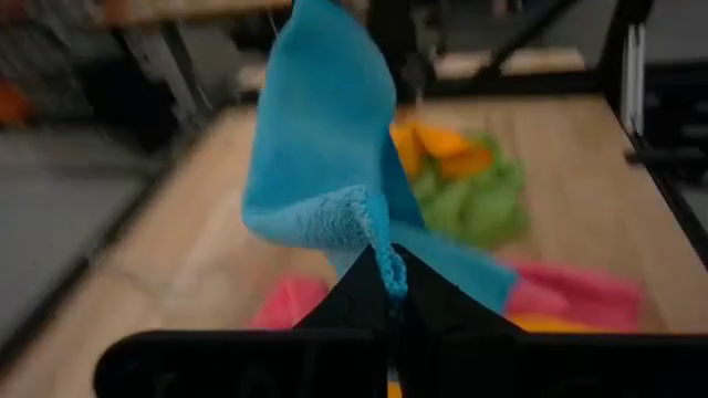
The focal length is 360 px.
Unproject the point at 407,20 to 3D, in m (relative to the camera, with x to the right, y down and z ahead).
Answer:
(0.086, -0.309, 0.604)

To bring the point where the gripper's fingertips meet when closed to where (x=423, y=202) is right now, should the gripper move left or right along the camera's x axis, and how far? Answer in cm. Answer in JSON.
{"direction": "right", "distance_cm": 7.1}

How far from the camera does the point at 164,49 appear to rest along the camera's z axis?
256.5cm

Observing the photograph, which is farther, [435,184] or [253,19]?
[253,19]

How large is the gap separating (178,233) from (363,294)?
494 mm

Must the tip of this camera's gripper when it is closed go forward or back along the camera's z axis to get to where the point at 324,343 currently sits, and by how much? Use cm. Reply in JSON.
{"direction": "back", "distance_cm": 7.4}

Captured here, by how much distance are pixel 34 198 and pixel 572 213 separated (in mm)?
2871

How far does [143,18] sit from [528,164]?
2.545 m

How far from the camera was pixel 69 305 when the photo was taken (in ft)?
1.389

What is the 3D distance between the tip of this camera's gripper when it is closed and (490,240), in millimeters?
335

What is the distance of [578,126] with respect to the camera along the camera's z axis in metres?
0.562

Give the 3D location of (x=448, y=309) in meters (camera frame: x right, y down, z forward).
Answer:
(0.017, 0.020, 0.066)

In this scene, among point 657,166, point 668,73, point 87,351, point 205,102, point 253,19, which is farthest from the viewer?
point 205,102

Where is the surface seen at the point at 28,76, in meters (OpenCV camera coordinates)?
(-2.422, -0.929, 2.616)

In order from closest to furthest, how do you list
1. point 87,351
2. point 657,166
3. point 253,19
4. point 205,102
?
point 87,351 → point 657,166 → point 253,19 → point 205,102

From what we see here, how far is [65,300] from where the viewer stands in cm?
43.2

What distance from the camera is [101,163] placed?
7.908 ft

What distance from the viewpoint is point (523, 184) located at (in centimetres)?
48.2

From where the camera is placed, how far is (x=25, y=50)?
2474mm

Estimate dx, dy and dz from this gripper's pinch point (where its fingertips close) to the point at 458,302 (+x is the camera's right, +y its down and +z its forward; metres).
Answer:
(0.009, 0.000, -0.041)

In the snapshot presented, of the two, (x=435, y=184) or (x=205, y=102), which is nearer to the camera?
(x=435, y=184)

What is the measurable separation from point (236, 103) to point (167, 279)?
462 mm

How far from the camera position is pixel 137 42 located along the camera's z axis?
247.5 centimetres

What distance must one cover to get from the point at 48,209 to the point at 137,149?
0.621 m

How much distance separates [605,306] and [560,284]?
5.3 cm

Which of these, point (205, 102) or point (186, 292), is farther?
point (205, 102)

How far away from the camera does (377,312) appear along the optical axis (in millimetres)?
65
